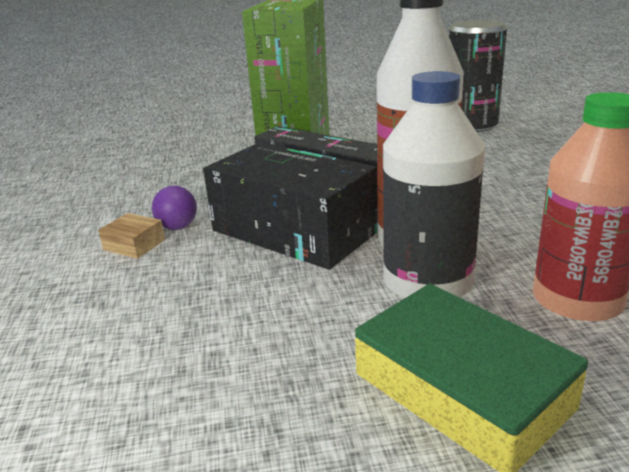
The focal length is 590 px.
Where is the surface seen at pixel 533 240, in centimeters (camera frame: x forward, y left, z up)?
(47.9, -17.8, -0.3)

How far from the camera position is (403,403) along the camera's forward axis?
32.3cm

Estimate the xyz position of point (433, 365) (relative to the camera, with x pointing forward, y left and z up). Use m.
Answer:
(0.304, -0.061, -0.067)

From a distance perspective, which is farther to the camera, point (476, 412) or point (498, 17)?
point (498, 17)

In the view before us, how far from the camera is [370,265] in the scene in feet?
1.505

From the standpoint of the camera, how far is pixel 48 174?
2.214 feet

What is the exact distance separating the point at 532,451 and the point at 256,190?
0.274m

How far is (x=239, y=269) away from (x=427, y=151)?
7.18 inches

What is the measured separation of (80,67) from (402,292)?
1039 millimetres

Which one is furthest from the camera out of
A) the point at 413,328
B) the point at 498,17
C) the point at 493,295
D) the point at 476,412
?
the point at 498,17

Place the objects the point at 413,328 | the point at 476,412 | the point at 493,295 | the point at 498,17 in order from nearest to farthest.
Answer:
the point at 476,412 < the point at 413,328 < the point at 493,295 < the point at 498,17

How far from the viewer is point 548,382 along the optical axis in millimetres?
289

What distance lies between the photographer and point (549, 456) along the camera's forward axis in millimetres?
292

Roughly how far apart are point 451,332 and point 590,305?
0.112 meters

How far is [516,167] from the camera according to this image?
61.5 centimetres

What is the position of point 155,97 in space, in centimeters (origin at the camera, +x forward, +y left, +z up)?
(95.6, 26.0, 22.5)

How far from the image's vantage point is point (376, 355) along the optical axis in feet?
1.069

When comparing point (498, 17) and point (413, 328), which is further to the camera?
point (498, 17)

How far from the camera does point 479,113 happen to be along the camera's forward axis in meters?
0.702

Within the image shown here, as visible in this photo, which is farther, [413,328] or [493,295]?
[493,295]

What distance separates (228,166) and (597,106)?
0.283 m

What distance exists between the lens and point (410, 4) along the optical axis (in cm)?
39.8

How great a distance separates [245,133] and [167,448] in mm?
519
